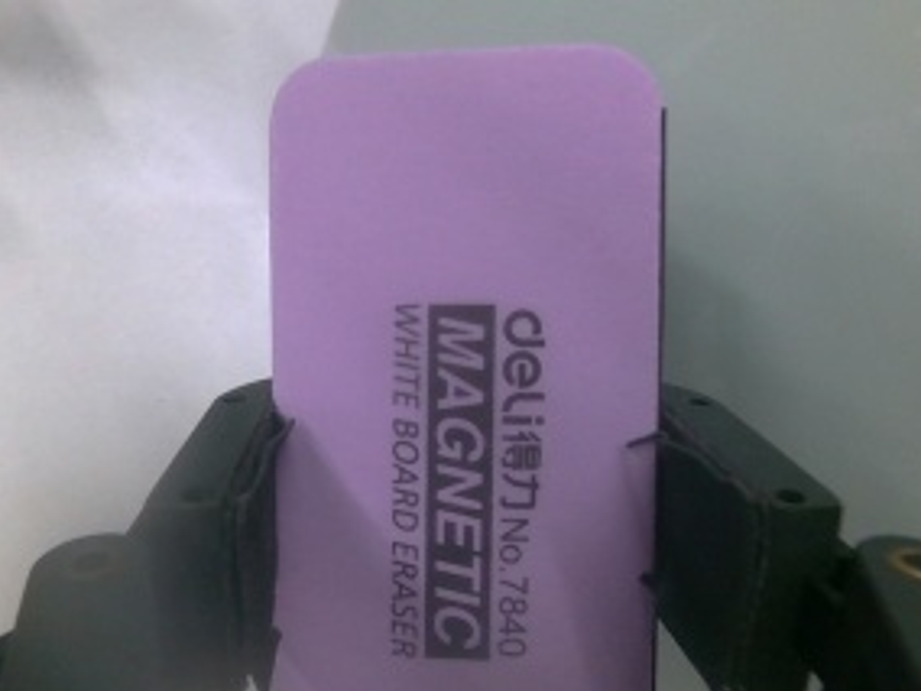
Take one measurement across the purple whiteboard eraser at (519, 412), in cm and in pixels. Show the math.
Physical size ~ 4.4 cm
Opposite edges: (283, 412), (656, 412)
Size in the image = 656 - 283 = 373 px
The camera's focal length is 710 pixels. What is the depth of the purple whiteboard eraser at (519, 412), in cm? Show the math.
Depth = focal length * physical size / size in the image = 710 * 4.4 / 373 = 8.4 cm
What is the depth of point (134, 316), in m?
0.23
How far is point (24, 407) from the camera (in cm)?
21.3
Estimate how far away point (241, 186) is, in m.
0.27
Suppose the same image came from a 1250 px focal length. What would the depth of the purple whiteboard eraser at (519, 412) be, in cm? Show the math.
Depth = focal length * physical size / size in the image = 1250 * 4.4 / 373 = 14.7 cm
